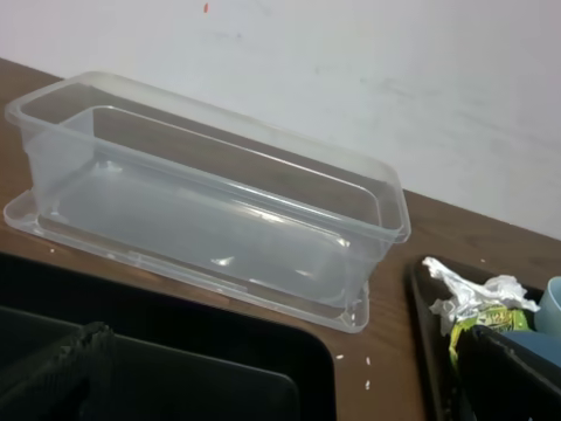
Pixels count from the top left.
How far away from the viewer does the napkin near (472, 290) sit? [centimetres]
Estimated at 35.1 centimetres.

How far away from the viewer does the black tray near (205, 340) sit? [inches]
Somewhere near 10.3 inches.

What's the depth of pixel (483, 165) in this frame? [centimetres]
Approximately 59.2 centimetres.

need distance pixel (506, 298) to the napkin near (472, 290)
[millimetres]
About 48 millimetres.

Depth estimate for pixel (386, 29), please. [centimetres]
The depth is 51.5 centimetres.

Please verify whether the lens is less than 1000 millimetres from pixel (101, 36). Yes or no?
yes

